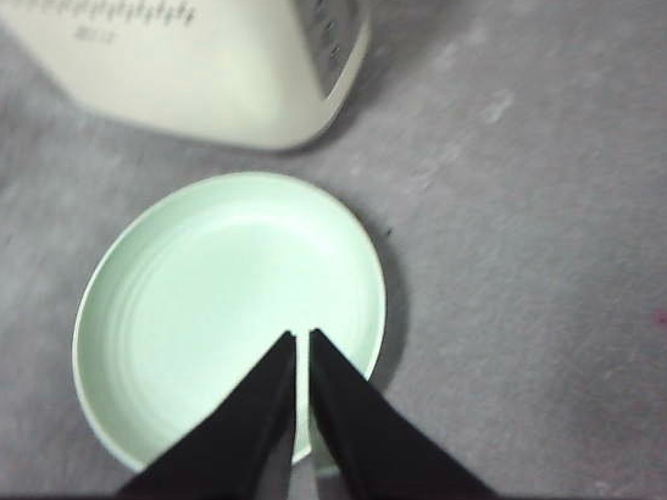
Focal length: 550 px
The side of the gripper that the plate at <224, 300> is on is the left.
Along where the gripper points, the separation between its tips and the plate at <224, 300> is 21 centimetres.
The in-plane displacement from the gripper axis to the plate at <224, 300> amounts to 5 centimetres to the left and 11 centimetres down.
